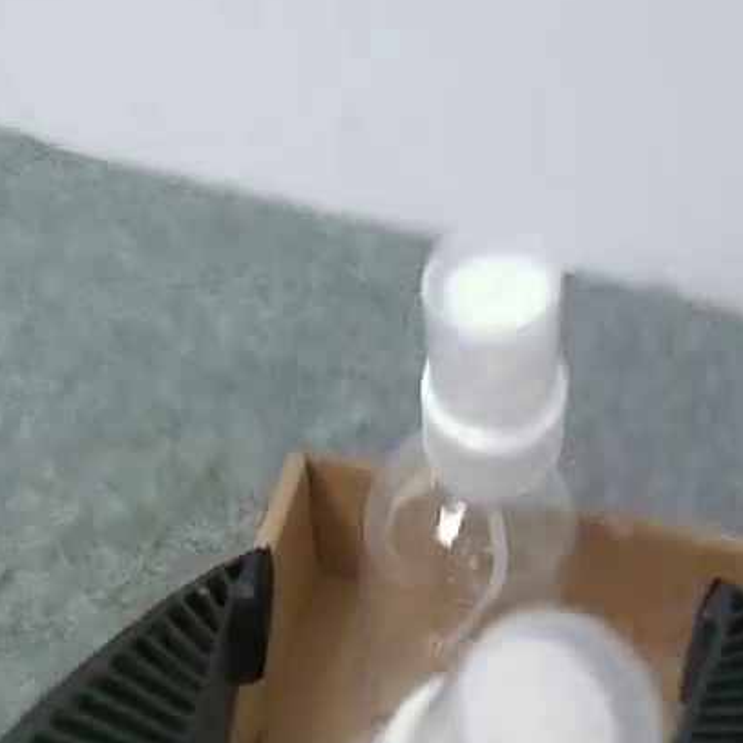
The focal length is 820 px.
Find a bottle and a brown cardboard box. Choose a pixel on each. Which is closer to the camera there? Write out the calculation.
Bottle: at (470, 508), depth ≈ 14.1 cm
Brown cardboard box: at (639, 574), depth ≈ 21.7 cm
Depths: 14.1 < 21.7
Closer to the camera: bottle
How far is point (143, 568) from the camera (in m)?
0.245
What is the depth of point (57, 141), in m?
0.383
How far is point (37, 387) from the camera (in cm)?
28.7
